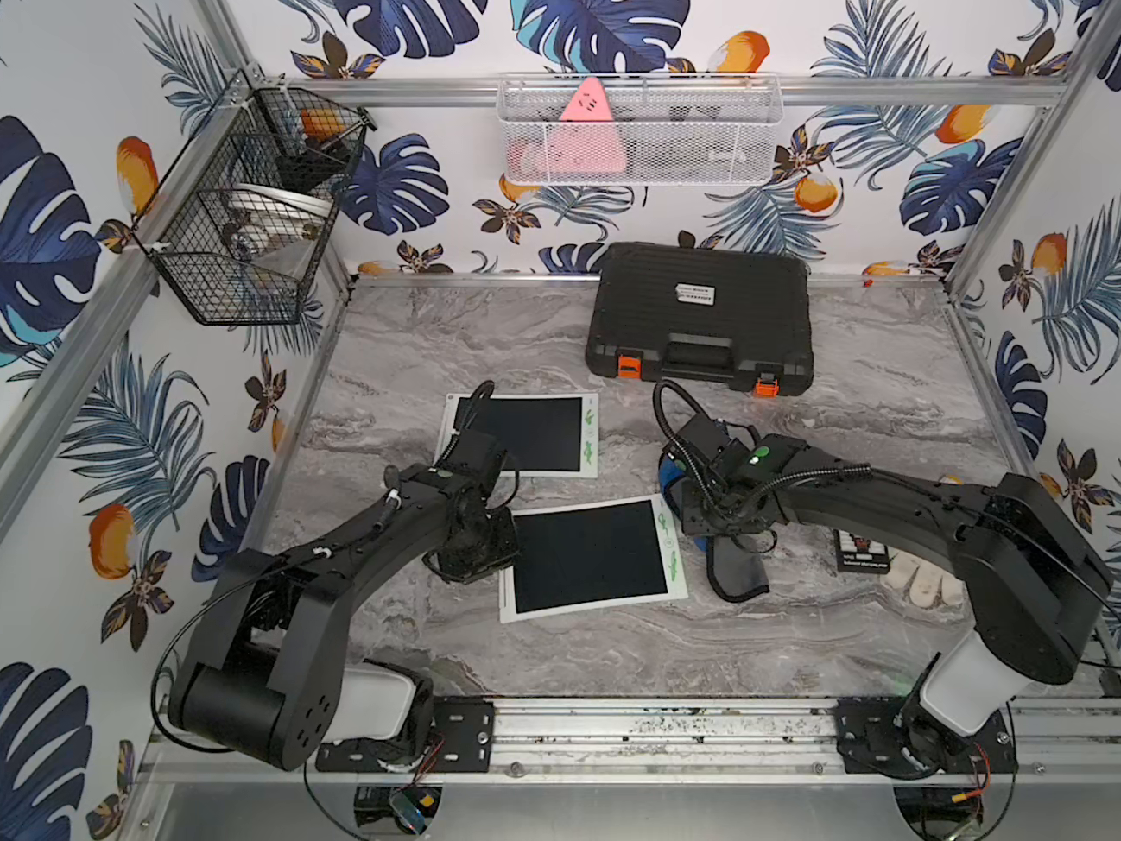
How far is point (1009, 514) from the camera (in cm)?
50.8
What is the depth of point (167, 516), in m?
0.798
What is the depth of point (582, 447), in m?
1.008
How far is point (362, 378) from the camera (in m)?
1.100
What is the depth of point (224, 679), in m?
0.436
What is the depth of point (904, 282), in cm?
128.3
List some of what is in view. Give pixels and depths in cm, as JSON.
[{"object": "black wire basket", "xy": [243, 230], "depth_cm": 84.9}, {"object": "black plastic tool case", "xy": [681, 313], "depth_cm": 110.9}]
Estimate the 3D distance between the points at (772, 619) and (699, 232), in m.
0.680
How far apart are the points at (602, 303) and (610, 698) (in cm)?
60.5
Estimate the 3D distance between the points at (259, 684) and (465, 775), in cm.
40.0
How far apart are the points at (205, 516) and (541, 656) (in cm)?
49.7
